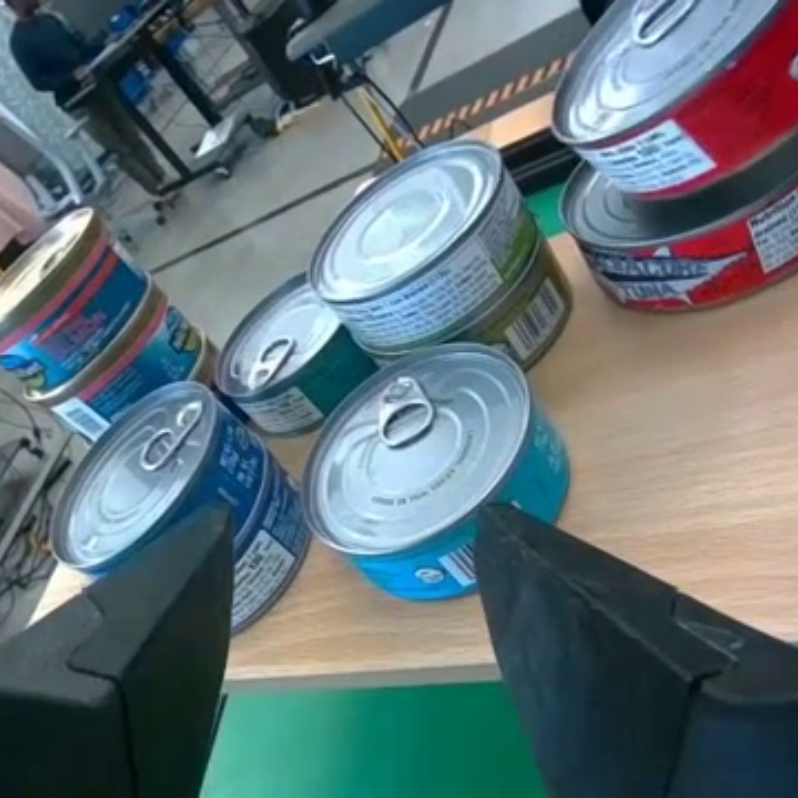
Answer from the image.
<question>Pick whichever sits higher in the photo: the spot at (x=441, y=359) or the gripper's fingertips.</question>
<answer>The spot at (x=441, y=359).</answer>
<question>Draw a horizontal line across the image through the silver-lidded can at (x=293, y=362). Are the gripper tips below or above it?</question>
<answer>Below.</answer>
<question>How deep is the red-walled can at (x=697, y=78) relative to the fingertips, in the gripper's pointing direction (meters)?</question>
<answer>0.109 m.</answer>
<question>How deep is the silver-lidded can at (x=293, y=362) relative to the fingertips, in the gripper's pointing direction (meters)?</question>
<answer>0.207 m.</answer>
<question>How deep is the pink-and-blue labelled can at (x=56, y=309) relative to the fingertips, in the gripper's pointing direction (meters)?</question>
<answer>0.208 m.</answer>
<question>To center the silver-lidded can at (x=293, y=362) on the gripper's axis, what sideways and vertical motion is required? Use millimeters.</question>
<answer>10 mm left, 34 mm down.</answer>
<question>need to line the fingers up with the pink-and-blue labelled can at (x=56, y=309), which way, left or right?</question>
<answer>Left.</answer>
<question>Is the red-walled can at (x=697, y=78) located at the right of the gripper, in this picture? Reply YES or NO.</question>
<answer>YES.</answer>
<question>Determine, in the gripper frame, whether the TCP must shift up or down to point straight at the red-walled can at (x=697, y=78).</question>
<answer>Up.</answer>
